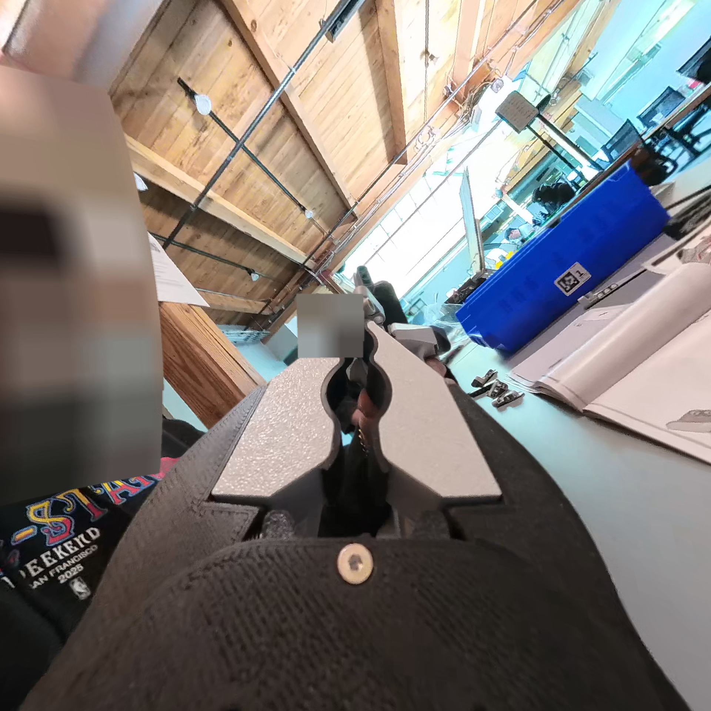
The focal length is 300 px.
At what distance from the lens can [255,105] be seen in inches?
109.10

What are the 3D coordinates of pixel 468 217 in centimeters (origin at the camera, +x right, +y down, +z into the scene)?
(51.6, -62.9, 136.0)

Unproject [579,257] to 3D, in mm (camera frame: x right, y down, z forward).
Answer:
(321, -141, 427)

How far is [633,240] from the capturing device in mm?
413

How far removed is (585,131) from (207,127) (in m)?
5.377

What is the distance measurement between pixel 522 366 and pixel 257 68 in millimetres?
3456

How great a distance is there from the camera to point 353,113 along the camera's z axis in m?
3.742

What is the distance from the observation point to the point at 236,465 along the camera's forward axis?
0.070 m

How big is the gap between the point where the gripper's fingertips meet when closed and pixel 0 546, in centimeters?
30.0

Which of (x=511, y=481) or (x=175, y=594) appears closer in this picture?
(x=175, y=594)

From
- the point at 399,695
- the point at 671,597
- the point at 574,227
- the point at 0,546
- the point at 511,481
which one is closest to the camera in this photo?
the point at 399,695

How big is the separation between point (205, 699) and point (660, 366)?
0.261 metres

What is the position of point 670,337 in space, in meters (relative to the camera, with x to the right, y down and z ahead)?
(0.215, -0.012, 0.204)

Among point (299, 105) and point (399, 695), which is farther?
point (299, 105)

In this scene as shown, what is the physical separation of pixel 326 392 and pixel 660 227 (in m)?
0.559

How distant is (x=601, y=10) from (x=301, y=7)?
525.5cm

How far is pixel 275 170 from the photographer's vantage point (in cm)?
353.9

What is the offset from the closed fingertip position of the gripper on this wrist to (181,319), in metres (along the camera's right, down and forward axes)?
(-0.547, -0.099, 0.785)

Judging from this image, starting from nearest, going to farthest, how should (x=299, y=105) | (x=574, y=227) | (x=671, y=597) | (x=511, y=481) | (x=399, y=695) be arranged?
1. (x=399, y=695)
2. (x=511, y=481)
3. (x=671, y=597)
4. (x=574, y=227)
5. (x=299, y=105)

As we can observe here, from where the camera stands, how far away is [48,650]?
182 mm

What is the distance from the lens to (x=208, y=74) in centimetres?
233.5

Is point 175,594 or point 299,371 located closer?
point 175,594

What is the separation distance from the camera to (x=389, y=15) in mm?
2845

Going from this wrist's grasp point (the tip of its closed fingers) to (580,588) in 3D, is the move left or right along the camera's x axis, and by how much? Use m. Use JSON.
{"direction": "right", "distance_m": 0.038}

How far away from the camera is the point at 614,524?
0.440ft

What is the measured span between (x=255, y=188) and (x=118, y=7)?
2.479 meters

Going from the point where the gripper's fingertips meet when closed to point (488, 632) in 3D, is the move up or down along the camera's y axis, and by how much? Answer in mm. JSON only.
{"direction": "down", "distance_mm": 54}
